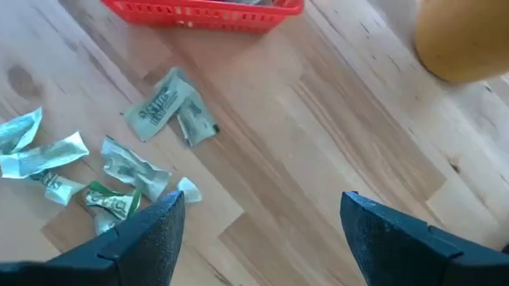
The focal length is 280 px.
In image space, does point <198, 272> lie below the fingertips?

Yes

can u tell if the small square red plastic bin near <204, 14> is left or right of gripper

Left

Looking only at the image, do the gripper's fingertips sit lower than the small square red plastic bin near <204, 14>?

Yes

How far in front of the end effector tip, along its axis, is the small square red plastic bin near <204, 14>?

~13.4 centimeters

